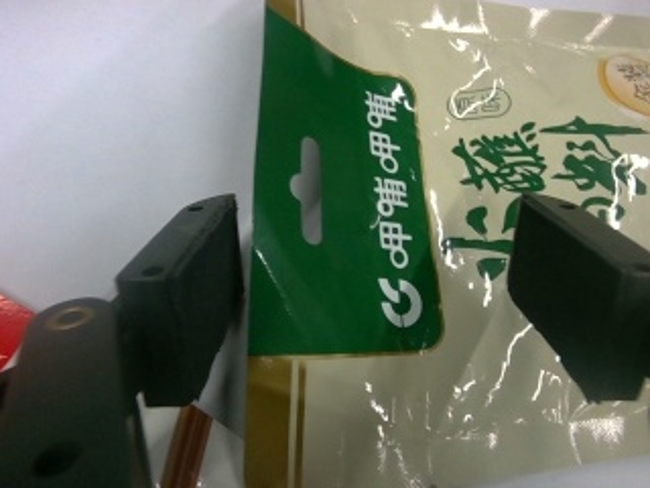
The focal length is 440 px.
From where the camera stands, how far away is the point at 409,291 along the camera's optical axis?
10.4cm

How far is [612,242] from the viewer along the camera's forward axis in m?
0.073

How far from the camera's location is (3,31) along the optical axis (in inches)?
4.53

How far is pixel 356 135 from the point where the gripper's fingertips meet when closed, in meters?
0.023

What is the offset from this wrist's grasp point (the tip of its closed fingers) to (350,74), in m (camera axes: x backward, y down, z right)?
(-0.007, -0.040, -0.004)

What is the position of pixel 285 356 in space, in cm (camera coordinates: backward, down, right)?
(-8.8, 2.2, -0.8)

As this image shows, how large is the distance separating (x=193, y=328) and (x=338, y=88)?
69 mm

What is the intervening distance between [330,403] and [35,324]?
5.4 cm

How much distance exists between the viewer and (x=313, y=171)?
99 mm

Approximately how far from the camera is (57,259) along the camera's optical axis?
3.99 inches

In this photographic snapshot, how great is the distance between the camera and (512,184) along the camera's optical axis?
0.115m

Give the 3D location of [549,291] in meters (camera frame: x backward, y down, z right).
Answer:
(-0.084, 0.009, 0.044)

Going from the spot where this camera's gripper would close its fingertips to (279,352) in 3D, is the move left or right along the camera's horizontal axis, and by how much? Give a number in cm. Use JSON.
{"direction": "left", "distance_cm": 2.0}

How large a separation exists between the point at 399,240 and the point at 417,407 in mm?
39

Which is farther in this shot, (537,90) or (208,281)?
(537,90)

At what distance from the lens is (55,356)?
0.060 m

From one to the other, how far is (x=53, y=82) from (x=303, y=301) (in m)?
0.085

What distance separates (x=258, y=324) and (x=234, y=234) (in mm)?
20

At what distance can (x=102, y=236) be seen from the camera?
104 mm

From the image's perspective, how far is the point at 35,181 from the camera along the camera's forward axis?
0.105 metres

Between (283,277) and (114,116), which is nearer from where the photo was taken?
(283,277)

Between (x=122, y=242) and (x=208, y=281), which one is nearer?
(x=208, y=281)

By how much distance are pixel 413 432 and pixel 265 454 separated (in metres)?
0.034

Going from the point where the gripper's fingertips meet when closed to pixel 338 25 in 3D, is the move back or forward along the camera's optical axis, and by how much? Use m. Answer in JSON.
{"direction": "forward", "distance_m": 0.019}

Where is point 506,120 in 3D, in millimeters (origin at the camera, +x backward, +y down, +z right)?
(-120, -34, 51)
